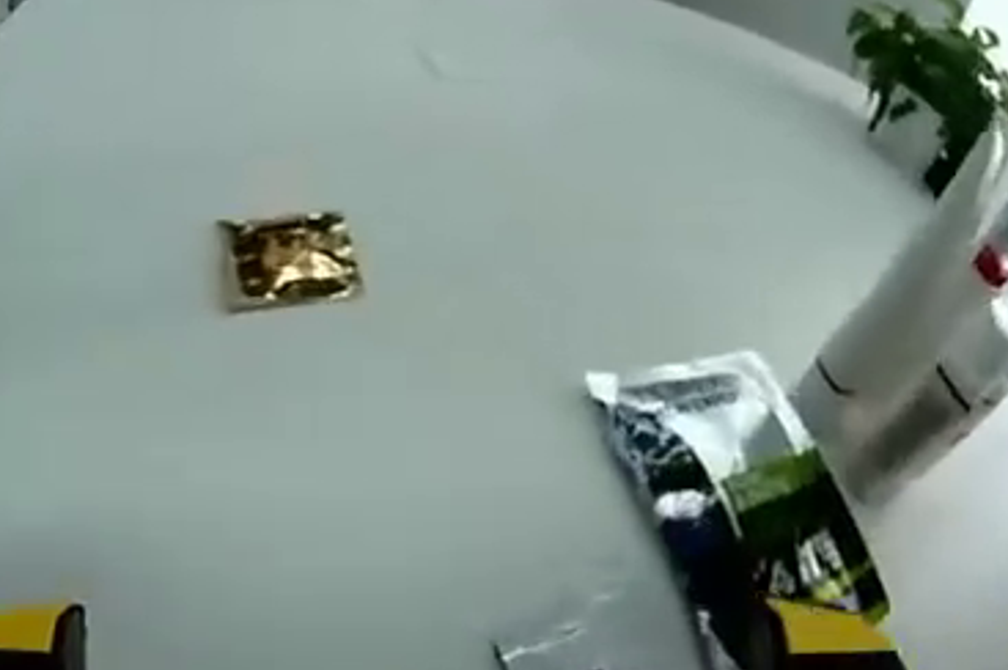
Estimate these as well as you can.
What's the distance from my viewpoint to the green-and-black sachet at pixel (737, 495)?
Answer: 21.7 cm
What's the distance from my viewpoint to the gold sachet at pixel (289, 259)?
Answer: 26.9 cm
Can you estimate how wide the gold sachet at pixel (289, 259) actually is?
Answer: 6.2 cm
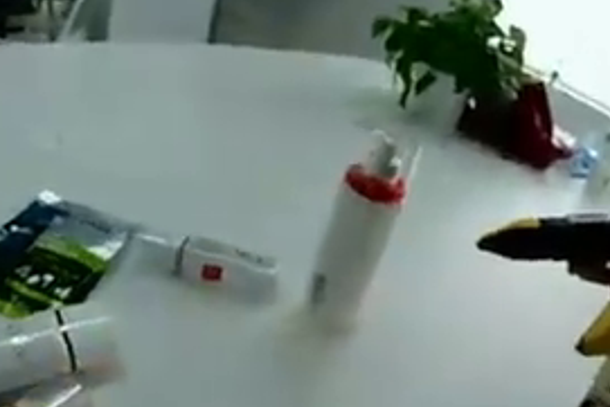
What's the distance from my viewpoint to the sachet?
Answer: 37.4 cm
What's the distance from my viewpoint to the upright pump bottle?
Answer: 33.6 cm
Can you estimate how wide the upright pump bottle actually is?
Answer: 4.5 cm
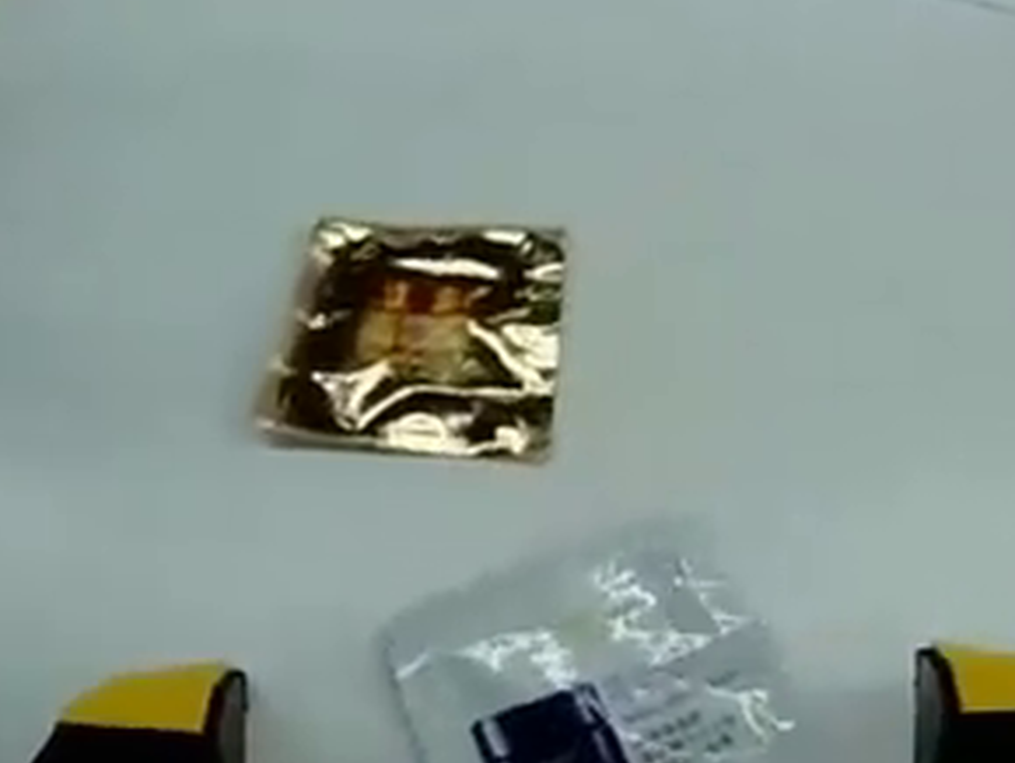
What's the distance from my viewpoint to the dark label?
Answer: 11.8 cm
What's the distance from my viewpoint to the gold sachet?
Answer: 16.5 cm
